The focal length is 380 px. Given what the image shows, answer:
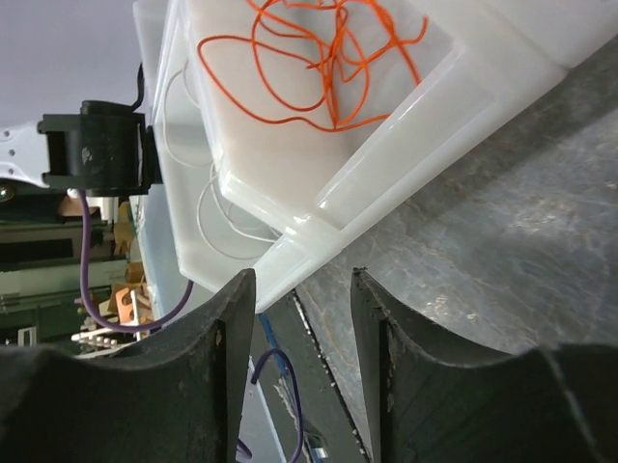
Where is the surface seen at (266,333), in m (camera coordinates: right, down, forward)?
(-0.036, 0.090, 0.337)

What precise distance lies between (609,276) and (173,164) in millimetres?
283

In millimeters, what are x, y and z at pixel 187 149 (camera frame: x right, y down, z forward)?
(-99, -68, 311)

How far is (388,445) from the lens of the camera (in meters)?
0.086

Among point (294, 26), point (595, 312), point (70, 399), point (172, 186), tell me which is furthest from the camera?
point (172, 186)

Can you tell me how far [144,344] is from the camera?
0.080 m

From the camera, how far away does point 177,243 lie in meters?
0.278

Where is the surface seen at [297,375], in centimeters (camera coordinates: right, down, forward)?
(-0.7, 11.3, 29.7)

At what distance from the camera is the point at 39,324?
3.774 meters

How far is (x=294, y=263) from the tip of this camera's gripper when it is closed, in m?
0.067

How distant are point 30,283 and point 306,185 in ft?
15.372

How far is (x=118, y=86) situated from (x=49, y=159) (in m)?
0.370

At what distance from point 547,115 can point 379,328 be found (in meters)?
0.101

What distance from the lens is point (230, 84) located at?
0.636 ft

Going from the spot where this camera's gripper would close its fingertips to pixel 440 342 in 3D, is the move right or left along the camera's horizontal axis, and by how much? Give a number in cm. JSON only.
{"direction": "right", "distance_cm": 3.0}

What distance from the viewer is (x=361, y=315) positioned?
0.399 feet

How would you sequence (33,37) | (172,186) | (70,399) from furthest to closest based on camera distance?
1. (33,37)
2. (172,186)
3. (70,399)

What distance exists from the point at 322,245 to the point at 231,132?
0.071 meters

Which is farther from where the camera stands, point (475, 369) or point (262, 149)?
point (262, 149)

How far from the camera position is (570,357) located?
34 millimetres

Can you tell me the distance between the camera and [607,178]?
11.8cm

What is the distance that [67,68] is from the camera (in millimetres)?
588

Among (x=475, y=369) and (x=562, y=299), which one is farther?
(x=562, y=299)

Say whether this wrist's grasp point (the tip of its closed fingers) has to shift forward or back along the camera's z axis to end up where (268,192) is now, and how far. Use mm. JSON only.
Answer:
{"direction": "forward", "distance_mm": 29}

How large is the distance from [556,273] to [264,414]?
303mm

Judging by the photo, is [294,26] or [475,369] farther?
[294,26]

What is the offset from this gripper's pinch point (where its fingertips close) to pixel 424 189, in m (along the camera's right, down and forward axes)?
(0.058, -0.039, 0.031)
